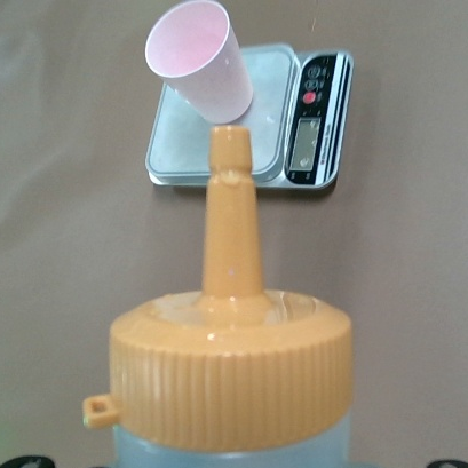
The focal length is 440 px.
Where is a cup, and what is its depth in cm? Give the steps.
Location: (191, 50)
Opposite edges: (160, 77), (239, 50)
Apparent size = sqrt((239 - 160)**2 + (77 - 50)**2) = 83 px
True size ~ 6.9 cm
Depth = focal length * true size / apparent size = 440 * 6.9 / 83 = 36.6 cm
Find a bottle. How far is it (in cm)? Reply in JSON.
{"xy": [227, 403], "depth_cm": 8.5}
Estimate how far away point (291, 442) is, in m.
0.09
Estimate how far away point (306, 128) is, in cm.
42.0
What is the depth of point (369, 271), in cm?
38.7
